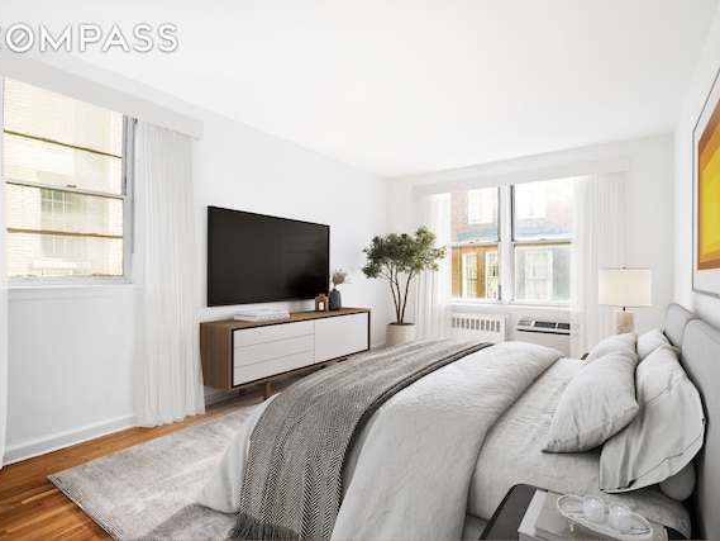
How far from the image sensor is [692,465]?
1258 mm

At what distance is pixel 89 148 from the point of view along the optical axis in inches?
116

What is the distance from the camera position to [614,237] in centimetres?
446

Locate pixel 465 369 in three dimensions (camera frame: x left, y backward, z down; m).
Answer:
(-0.53, -2.14, 0.50)

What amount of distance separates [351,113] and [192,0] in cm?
169

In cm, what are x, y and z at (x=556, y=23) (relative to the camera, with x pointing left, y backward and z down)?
(-109, -237, -138)

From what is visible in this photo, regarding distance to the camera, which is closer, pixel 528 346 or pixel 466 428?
pixel 466 428

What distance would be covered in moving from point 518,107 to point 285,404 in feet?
10.0

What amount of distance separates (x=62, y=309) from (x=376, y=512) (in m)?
2.42

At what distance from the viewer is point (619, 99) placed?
340cm

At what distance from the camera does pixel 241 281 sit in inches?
150

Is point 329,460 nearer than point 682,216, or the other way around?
point 329,460

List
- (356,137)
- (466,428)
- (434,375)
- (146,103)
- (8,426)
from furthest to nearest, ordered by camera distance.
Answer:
(356,137) > (146,103) > (8,426) > (434,375) > (466,428)

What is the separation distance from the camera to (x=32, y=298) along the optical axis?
254cm

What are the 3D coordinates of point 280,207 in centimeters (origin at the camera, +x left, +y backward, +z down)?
(81, -429, -64)

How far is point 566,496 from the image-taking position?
102 centimetres

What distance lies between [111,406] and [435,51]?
10.6 ft

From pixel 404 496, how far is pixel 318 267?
3494 millimetres

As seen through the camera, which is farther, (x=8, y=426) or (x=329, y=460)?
(x=8, y=426)

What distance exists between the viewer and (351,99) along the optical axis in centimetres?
336

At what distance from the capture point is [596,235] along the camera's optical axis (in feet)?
14.9

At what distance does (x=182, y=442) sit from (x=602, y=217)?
4.47 metres

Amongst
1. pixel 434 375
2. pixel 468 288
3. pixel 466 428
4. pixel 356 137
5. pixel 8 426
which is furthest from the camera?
pixel 468 288
